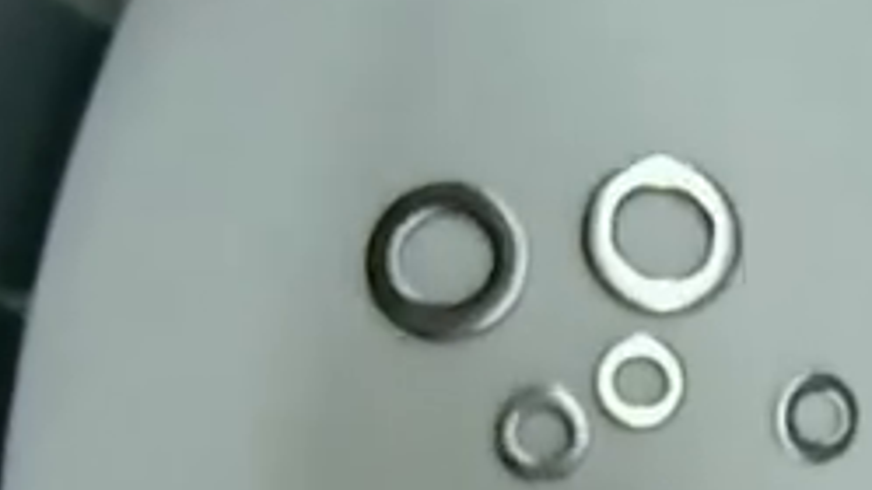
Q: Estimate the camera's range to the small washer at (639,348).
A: Somewhere near 153mm.
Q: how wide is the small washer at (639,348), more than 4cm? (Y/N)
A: N
